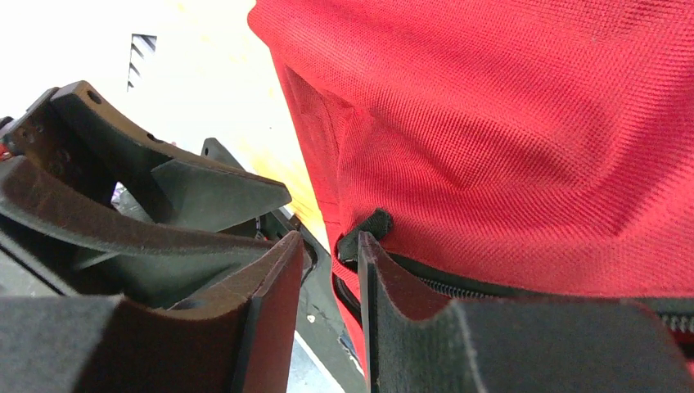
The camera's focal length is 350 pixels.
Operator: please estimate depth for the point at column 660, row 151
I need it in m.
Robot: Depth: 0.085 metres.
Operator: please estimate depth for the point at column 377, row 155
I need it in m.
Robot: Depth: 0.161 metres.
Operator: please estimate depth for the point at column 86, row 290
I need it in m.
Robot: Depth: 0.125 metres.
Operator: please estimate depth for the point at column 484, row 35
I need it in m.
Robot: Depth: 0.118 metres.
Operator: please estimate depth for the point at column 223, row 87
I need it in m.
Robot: Depth: 0.382 metres.
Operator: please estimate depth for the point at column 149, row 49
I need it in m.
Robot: Depth: 0.464 metres.
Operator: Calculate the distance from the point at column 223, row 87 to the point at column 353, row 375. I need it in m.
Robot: Somewhere around 0.331 metres.
